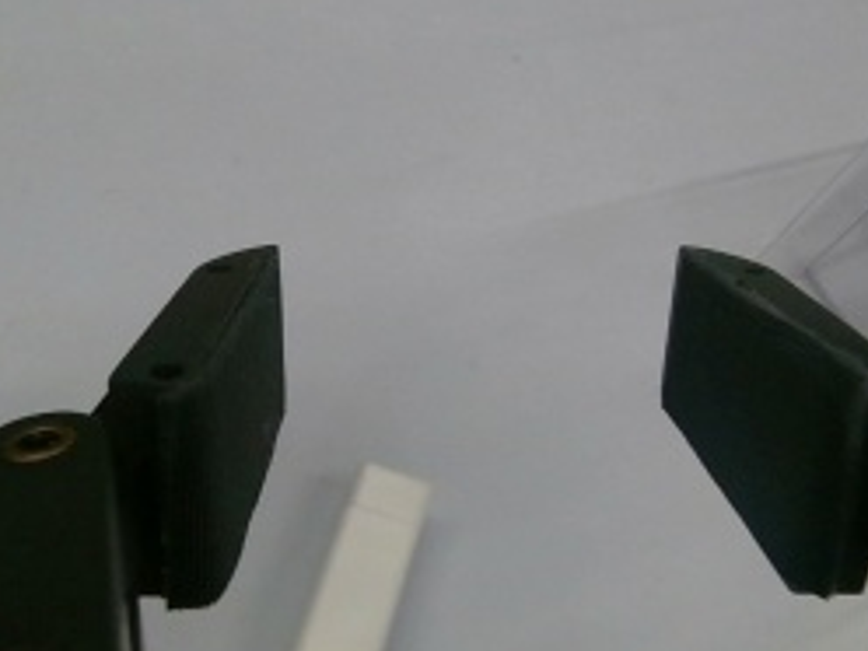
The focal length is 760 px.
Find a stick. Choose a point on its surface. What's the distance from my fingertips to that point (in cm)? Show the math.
Where the fingertips would meet: at (495, 311), depth ≈ 11.2 cm
Stick: at (362, 596), depth ≈ 18.2 cm
Ahead = object depth - fingertip depth = 18.2 - 11.2 = 7.0 cm
Right of the fingertips ≈ -2.5 cm
Down from the fingertips ≈ 7.0 cm
Total distance = √(ahead² + right² + down²) = √(7.0² + (-2.5)² + 7.0²) = 10.2 cm
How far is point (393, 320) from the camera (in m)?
0.234
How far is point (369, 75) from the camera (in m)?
0.285
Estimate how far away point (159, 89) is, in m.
0.262
